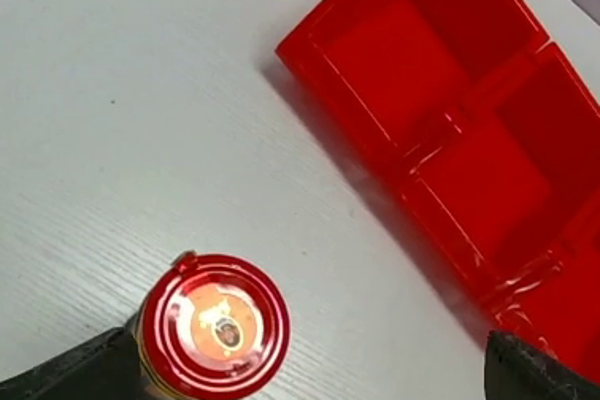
the red three-compartment tray at (443, 78) left/right of gripper: right
fingers to the red three-compartment tray at (443, 78) forward along the gripper's pointing direction (centimeters): 38.9
